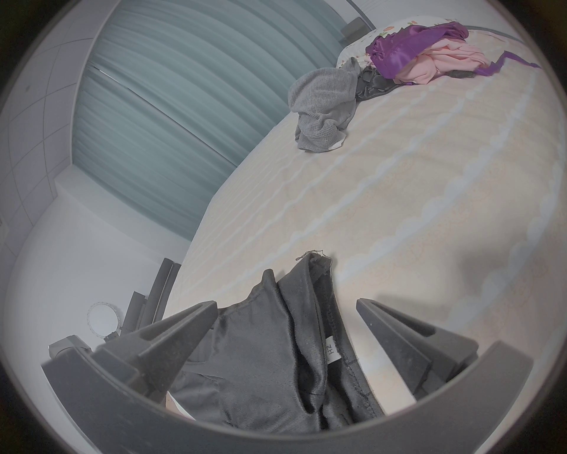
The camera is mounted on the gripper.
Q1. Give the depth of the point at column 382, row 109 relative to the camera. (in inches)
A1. 8 inches

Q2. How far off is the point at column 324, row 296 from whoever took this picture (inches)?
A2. 5 inches

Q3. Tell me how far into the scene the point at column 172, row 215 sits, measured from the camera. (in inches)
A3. 77 inches

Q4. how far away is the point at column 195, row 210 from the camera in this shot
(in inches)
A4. 77 inches

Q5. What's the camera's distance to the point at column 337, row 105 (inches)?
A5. 10 inches

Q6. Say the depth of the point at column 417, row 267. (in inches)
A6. 4 inches

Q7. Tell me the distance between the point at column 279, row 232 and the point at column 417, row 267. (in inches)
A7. 7 inches

